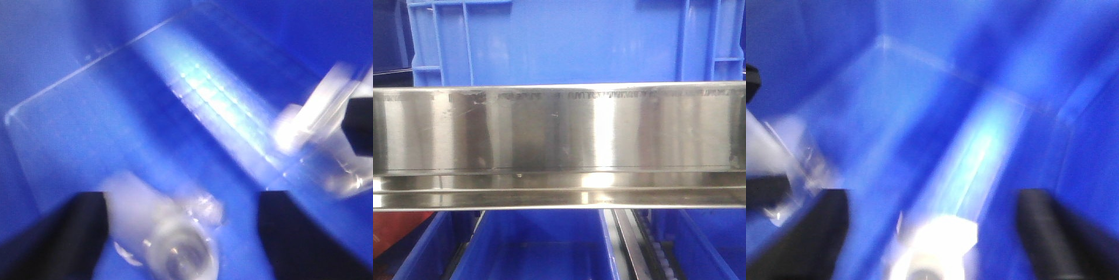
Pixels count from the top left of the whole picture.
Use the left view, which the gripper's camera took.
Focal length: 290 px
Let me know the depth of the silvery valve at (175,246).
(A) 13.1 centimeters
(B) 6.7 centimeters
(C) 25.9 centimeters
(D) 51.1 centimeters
C

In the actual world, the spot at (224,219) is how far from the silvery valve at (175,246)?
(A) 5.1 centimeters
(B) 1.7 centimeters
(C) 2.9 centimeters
A

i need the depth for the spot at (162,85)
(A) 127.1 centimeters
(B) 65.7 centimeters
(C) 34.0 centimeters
C

